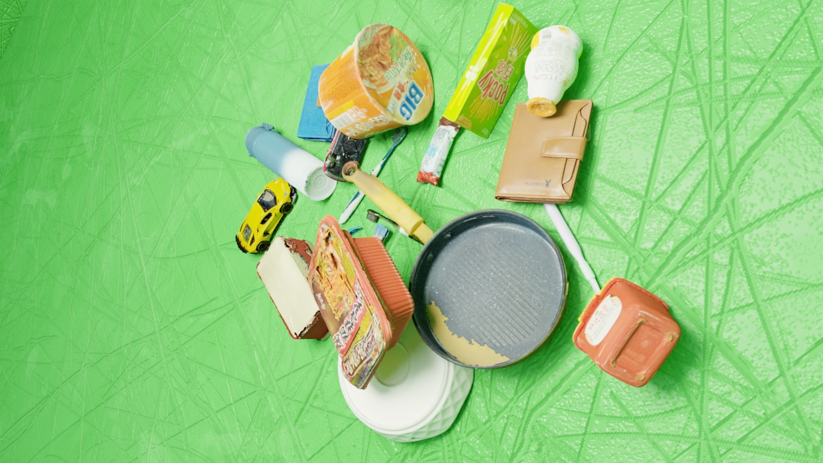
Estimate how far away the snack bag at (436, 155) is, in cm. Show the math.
Opposite edges: (449, 120), (424, 183)
Physical size across the line of sight: about 9.7 cm
Apparent size = sqrt((449 - 424)^2 + (183 - 120)^2) = 68 px
Focal length: about 590 px
Distance = focal length * physical size / apparent size = 590 * 9.7 / 68 = 84.2 cm
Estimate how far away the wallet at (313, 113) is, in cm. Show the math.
Opposite edges: (327, 64), (311, 140)
Physical size across the line of sight: about 13.3 cm
Apparent size = sqrt((327 - 311)^2 + (140 - 64)^2) = 78 px
Distance = focal length * physical size / apparent size = 590 * 13.3 / 78 = 100.6 cm
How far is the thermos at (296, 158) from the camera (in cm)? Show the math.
Opposite edges: (248, 131), (333, 192)
Physical size across the line of sight: about 18.1 cm
Apparent size = sqrt((333 - 248)^2 + (192 - 131)^2) = 105 px
Distance = focal length * physical size / apparent size = 590 * 18.1 / 105 = 101.7 cm
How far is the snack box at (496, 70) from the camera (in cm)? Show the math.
Opposite edges: (523, 15), (465, 128)
Physical size across the line of sight: about 16.6 cm
Apparent size = sqrt((523 - 465)^2 + (128 - 15)^2) = 127 px
Distance = focal length * physical size / apparent size = 590 * 16.6 / 127 = 77.1 cm
